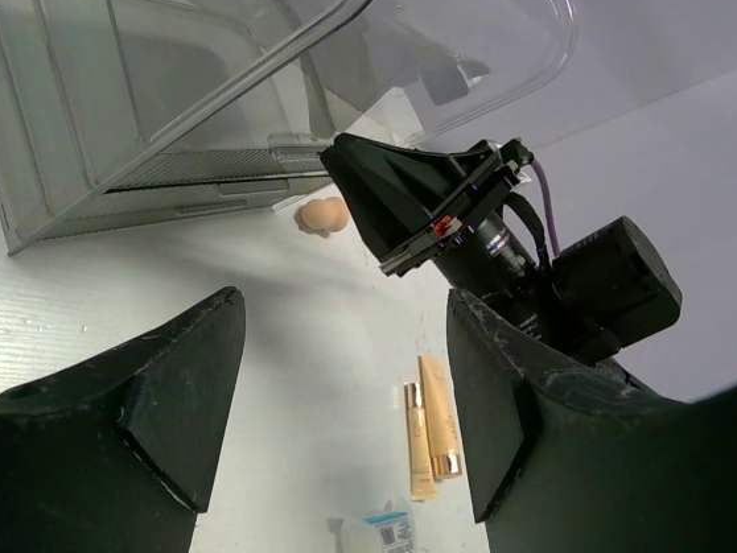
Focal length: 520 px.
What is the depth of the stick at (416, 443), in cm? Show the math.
Real span ≈ 12.6 cm
Edges: (408, 384), (424, 501)
Apparent span = √((424 − 408)² + (501 − 384)²) = 118 px
Depth = focal length × real span ÷ apparent span = 520 × 12.6 ÷ 118 = 55.5 cm
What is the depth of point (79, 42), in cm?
26.0
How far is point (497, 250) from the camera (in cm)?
34.6
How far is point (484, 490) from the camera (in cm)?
10.1
